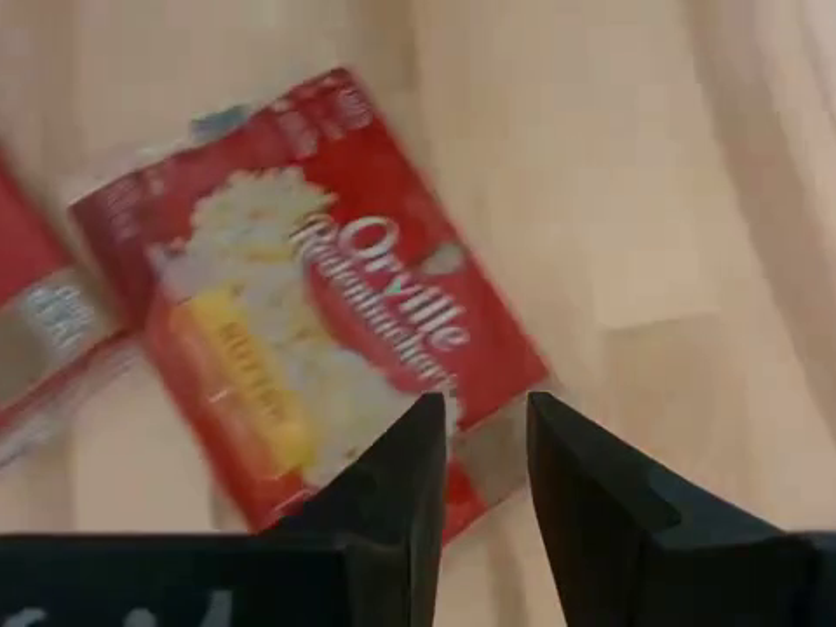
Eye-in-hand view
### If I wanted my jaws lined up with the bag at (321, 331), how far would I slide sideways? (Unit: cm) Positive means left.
4.7

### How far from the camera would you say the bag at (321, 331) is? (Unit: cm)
17.6

